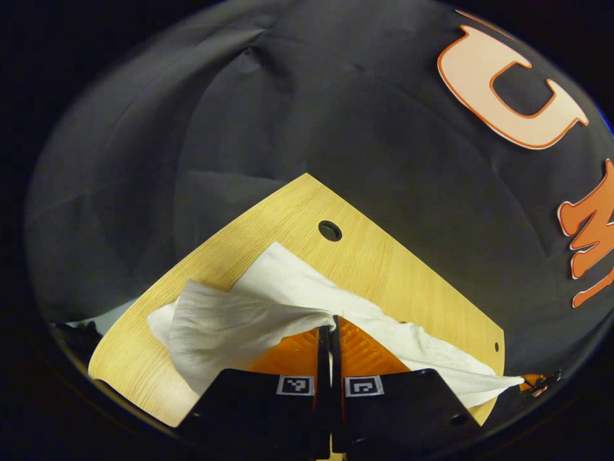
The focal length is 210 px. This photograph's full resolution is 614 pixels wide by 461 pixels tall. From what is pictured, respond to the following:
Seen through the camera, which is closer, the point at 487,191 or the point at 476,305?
the point at 487,191

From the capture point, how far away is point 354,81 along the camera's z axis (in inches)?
11.41

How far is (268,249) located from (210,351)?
0.200 m

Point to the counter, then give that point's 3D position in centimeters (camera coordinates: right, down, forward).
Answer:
(368, 256), at (13.3, 6.4, 42.5)

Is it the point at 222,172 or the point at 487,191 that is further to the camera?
the point at 222,172

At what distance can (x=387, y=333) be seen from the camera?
0.950ft

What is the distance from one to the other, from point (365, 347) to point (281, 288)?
20.6 cm

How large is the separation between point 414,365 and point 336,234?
0.343 metres

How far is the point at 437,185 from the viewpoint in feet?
1.184

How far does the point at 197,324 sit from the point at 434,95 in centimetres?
54.0

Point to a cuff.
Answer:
(304, 315)

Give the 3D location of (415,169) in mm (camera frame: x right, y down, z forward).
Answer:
(222, -147, 366)

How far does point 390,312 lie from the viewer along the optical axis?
1.100 feet

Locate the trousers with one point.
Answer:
[279, 301]

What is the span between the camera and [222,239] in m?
0.307

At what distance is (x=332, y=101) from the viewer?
337 mm

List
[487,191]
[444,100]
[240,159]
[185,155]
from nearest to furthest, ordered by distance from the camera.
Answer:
[444,100]
[487,191]
[185,155]
[240,159]

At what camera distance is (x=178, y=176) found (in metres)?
0.391

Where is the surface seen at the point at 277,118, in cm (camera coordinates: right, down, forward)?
(-7.2, -27.5, 38.2)

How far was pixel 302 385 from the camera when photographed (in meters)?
0.057
